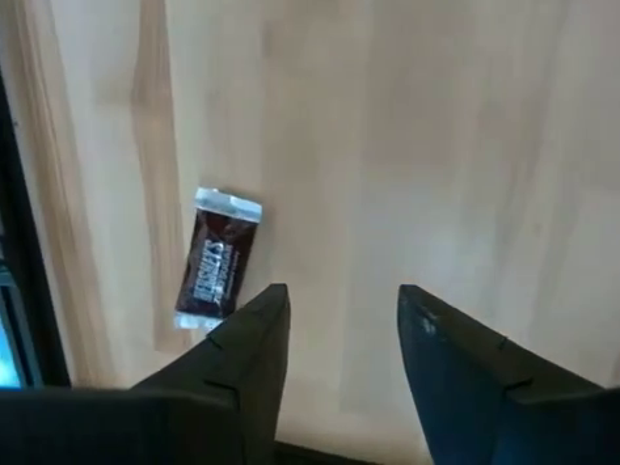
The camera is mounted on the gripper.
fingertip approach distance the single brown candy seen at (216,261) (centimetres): 10
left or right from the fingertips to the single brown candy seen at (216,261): left
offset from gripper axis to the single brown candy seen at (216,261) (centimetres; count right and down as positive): [-6, 3]
